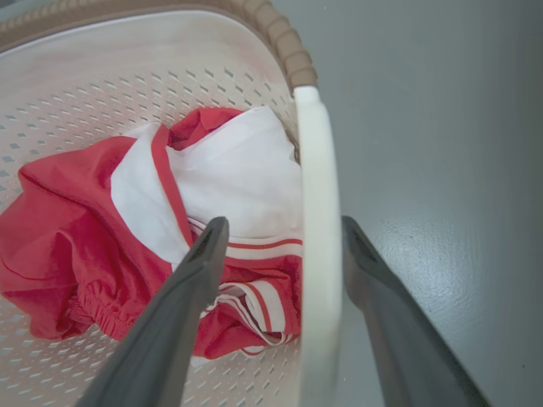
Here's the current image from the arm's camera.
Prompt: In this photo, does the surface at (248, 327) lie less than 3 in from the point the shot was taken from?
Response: No.

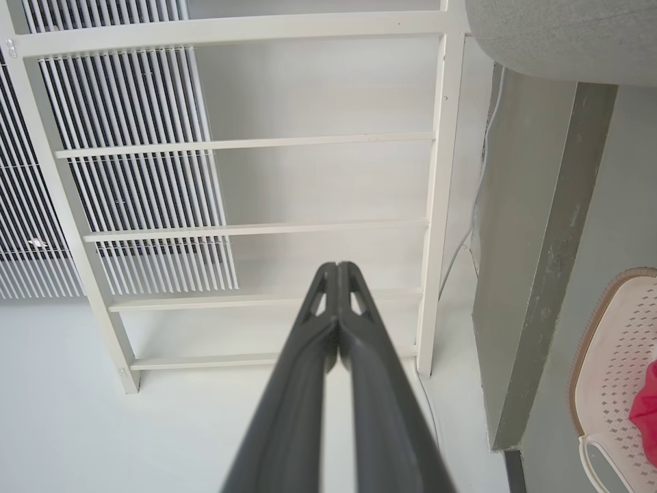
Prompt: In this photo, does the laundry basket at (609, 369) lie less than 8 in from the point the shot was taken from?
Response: No.

